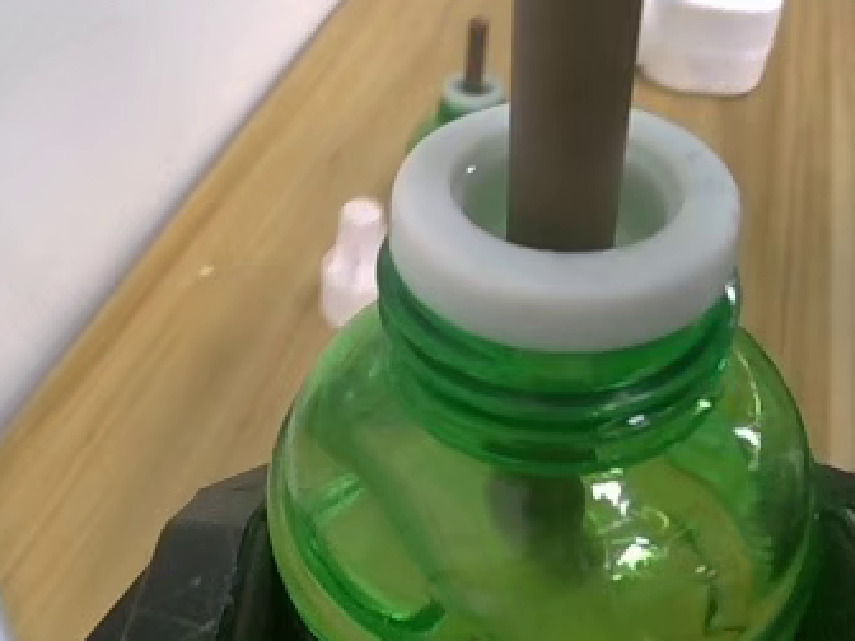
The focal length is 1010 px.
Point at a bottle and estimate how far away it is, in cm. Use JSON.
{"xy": [538, 502], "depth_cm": 6.7}
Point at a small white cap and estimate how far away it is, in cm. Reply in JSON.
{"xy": [342, 273], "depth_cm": 33.5}
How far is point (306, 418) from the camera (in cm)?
7.7
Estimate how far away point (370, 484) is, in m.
0.071
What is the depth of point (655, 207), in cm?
6.7
